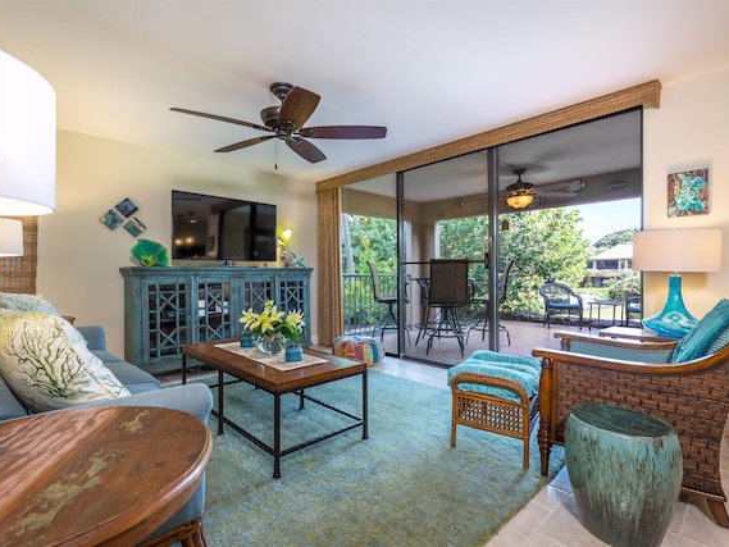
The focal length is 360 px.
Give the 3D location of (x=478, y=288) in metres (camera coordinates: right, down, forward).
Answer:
(1.23, 0.17, 3.97)

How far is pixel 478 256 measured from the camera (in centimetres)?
376

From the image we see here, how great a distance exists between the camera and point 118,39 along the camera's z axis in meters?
1.97

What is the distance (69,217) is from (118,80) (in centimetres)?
155

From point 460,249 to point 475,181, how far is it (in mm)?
733

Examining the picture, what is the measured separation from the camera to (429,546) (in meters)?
1.35

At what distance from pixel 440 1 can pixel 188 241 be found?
10.4 ft

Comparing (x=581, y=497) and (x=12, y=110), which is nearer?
(x=12, y=110)

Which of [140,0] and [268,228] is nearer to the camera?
[140,0]

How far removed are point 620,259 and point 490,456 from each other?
2.66 m

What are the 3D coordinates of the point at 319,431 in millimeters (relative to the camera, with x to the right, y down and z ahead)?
(-286, 995, 2288)

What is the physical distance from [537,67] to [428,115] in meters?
0.90

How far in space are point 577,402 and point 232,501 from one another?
1634mm

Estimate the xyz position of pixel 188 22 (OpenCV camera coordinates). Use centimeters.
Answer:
(-91, -130, 186)

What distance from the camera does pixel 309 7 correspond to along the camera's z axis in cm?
177

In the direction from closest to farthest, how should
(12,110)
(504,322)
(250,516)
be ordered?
(12,110)
(250,516)
(504,322)

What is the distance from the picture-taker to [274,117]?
242cm

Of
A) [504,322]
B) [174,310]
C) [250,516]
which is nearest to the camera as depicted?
[250,516]

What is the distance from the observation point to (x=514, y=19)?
1.91 metres

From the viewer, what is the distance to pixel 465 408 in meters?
2.08

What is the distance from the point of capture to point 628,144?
3.01 m

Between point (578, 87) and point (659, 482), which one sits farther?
point (578, 87)

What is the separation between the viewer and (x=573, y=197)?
3.89 metres
